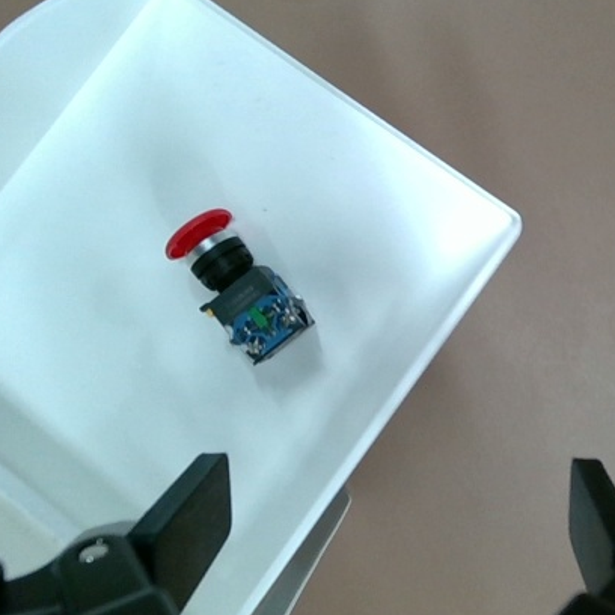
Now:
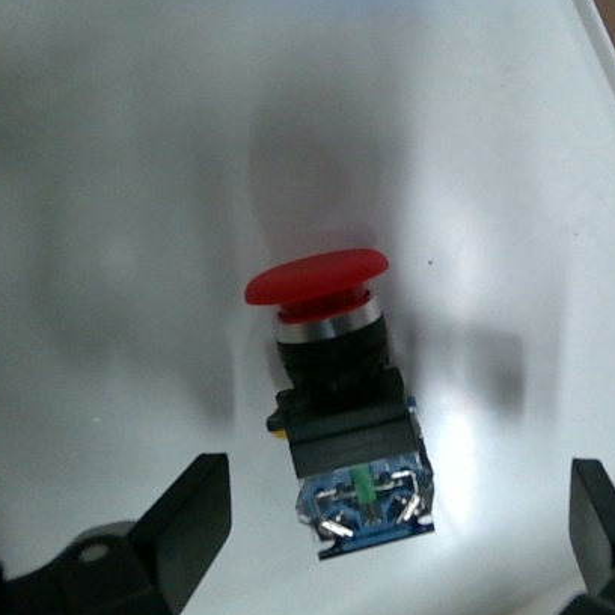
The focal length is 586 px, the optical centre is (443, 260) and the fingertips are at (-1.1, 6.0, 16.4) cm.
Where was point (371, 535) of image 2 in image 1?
[273, 341]
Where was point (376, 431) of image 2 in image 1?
[248, 286]
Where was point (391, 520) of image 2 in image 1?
[280, 329]
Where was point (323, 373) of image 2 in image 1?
[211, 269]
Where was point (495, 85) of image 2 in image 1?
[255, 109]
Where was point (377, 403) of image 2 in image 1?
[244, 272]
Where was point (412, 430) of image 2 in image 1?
[265, 276]
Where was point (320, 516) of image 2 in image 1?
[244, 344]
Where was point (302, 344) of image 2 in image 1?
[197, 260]
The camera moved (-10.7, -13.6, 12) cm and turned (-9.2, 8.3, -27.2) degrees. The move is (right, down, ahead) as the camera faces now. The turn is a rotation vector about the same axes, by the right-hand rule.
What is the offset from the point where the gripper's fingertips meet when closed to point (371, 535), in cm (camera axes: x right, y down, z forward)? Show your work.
Match in image 1: (273, 341)
Lens distortion: small
With the camera's turn undone = (273, 341) rotated by (9.2, -8.3, 27.2) degrees = (182, 139)
Parallax in y = 139 − 535 = -396 px
Pixels from centre = 139 − 260 = -121 px
Depth = (focal length × move down − pixels from centre × move ahead) / parallax = (586 × (-13.6) − (-121) × 12) / (-396) = (-7969.6 − (-1452)) / (-396) = -6517.6 / (-396) = 16.5 cm
Right of the camera = (x − centre x) × depth / focal length = (371 − 443) × 16.5 / 586 = -2.0 cm
Down from the camera = (y − centre y) × depth / focal length = (535 − 260) × 16.5 / 586 = 7.7 cm
From the fingertips = (right, down, depth) − fingertips = (-2.0, 7.7, 16.5) − (-1.1, 6.0, 16.4) = (-0.9, 1.7, 0.1) cm
Would closing now pinch that exact spot? no
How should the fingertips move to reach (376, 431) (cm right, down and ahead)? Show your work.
Match in image 1: (248, 286)
Lens distortion: small
With the camera's turn undone = (248, 286) rotated by (9.2, -8.3, 27.2) degrees = (180, 73)
Parallax in y = 73 − 431 = -358 px
Pixels from centre = 73 − 260 = -187 px
Depth = (focal length × move down − pixels from centre × move ahead) / parallax = (586 × (-13.6) − (-187) × 12) / (-358) = (-7969.6 − (-2244)) / (-358) = -5725.6 / (-358) = 16.0 cm
Right of the camera = (x − centre x) × depth / focal length = (376 − 443) × 16.0 / 586 = -1.8 cm
Down from the camera = (y − centre y) × depth / focal length = (431 − 260) × 16.0 / 586 = 4.7 cm
From the fingertips = (right, down, depth) − fingertips = (-1.8, 4.7, 16.0) − (-1.1, 6.0, 16.4) = (-0.7, -1.3, -0.4) cm
Would closing now pinch that exact spot? maybe
